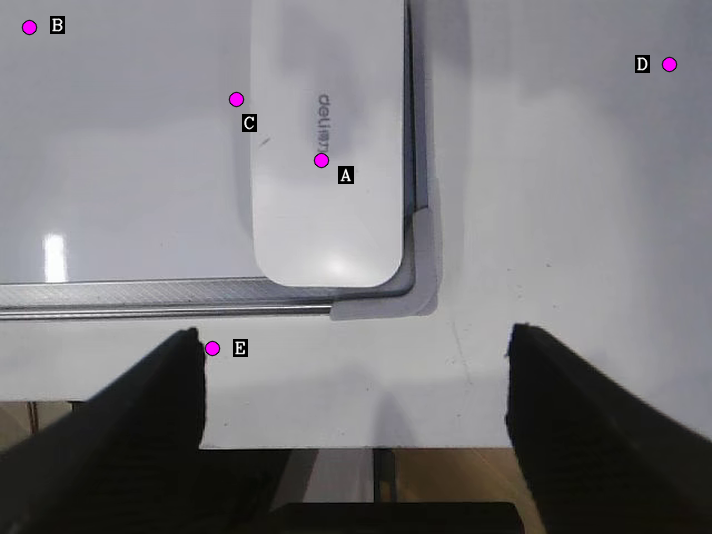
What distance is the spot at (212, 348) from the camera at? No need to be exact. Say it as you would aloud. twenty-seven centimetres
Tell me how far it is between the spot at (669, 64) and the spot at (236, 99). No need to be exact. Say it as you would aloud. twenty centimetres
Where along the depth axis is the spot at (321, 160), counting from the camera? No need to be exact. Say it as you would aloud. twenty-two centimetres
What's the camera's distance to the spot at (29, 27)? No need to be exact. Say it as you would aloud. twenty-six centimetres
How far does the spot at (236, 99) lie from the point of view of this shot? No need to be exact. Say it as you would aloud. twenty-five centimetres
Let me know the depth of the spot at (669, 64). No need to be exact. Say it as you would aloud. twenty-five centimetres
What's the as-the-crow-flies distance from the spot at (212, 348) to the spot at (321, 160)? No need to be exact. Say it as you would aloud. twelve centimetres
